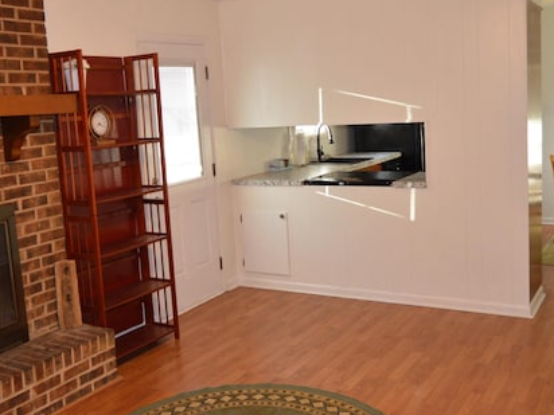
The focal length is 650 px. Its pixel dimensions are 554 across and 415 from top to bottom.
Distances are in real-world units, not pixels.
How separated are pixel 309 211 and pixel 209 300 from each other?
3.43 ft

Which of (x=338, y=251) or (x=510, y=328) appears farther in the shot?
(x=338, y=251)

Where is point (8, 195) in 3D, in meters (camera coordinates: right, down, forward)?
(-1.43, -0.06, 3.38)

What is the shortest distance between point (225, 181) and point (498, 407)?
276 centimetres

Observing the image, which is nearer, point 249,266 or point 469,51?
point 469,51

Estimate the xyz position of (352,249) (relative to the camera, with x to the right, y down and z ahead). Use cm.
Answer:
(56, 31, 493)

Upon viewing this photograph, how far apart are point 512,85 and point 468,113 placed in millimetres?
325

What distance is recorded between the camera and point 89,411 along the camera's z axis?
3.29m

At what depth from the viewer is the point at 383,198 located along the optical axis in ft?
15.6

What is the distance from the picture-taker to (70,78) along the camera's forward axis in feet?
11.9

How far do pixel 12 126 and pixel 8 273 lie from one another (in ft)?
2.56

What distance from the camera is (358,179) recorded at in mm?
4930

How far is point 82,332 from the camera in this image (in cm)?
359

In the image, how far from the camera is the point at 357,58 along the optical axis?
4.69m

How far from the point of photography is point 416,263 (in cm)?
471

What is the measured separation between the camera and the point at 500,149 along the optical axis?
430cm

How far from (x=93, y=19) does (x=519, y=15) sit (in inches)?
104

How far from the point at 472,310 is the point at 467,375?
1.06 m

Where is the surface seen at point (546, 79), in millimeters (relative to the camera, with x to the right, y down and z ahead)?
(2849, -1359, 7038)

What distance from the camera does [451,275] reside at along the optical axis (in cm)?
461

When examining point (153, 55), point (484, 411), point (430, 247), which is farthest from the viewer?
point (430, 247)

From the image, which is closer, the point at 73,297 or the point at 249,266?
the point at 73,297

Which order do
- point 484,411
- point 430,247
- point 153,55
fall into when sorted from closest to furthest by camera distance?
point 484,411 → point 153,55 → point 430,247
